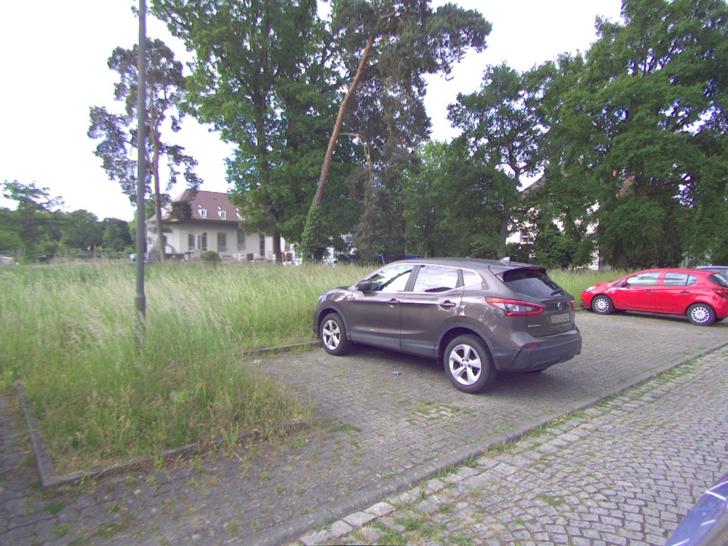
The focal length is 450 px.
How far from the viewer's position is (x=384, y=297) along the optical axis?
6.56 metres

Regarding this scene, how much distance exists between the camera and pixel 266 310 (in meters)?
8.58

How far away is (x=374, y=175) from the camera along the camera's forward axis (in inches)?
1104

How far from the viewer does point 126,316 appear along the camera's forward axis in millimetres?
4301

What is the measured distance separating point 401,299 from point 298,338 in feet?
7.86

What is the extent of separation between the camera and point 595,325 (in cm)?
1119

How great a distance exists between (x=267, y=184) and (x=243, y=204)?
3578 mm

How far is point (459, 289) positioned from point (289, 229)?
27289 mm

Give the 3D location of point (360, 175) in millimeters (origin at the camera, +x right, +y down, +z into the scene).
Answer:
(-244, -6089, 29293)

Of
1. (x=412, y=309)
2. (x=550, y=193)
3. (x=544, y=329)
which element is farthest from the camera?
(x=550, y=193)

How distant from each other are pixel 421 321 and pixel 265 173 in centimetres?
2709

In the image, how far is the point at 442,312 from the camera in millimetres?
5761

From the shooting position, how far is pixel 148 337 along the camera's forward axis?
15.3 feet

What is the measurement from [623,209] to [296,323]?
39.1 meters

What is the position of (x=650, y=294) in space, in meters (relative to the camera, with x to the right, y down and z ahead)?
(8.29, 0.59, 13.21)

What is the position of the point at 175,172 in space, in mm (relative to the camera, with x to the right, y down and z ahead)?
(-18870, -9697, 44762)

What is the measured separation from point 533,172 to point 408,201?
76.6ft

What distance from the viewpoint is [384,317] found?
21.4 feet

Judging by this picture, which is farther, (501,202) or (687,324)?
(501,202)

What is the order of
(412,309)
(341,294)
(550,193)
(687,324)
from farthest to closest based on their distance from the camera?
(550,193) → (687,324) → (341,294) → (412,309)

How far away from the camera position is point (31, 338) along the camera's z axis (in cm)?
541

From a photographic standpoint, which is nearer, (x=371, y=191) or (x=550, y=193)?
(x=371, y=191)

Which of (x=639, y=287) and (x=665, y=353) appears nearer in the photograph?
(x=665, y=353)
